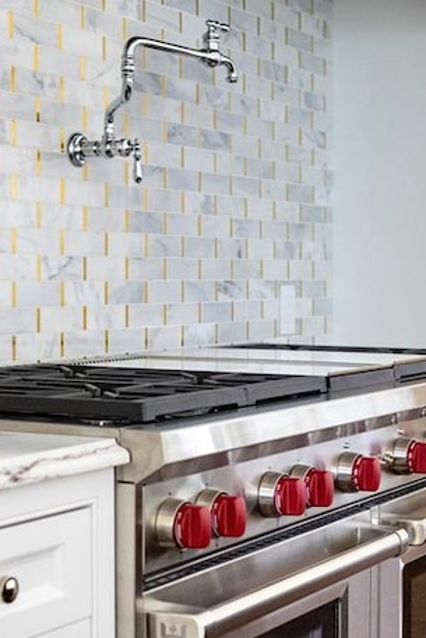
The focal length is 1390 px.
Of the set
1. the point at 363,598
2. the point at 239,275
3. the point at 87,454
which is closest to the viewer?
the point at 87,454

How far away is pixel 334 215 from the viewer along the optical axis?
13.4 feet

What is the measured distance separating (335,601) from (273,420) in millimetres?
430

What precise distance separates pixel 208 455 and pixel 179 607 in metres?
0.22

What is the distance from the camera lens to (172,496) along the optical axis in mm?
1882

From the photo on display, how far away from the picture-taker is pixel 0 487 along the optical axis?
156 cm

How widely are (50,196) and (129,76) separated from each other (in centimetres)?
32

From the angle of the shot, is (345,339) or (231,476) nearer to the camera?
(231,476)

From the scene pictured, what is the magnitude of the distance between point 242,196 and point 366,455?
1256 mm

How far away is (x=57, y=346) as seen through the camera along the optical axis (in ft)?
9.37

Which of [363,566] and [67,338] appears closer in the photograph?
[363,566]

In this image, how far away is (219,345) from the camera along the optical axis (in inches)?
136

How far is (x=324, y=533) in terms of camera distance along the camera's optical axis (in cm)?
231

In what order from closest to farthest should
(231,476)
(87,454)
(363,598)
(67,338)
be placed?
1. (87,454)
2. (231,476)
3. (363,598)
4. (67,338)

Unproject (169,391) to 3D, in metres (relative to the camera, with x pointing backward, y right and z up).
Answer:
(-2.07, -0.06, -0.11)

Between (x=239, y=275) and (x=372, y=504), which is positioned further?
(x=239, y=275)

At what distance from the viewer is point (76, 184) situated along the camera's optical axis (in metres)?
2.90

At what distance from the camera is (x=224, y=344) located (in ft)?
11.4

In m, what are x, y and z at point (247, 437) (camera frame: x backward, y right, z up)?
(-2.00, 0.05, -0.17)

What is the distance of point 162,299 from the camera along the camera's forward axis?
322 cm

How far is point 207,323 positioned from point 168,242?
265mm

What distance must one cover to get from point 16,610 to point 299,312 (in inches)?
92.2

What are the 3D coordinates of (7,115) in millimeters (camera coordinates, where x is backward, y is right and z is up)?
(-2702, -392, 387)
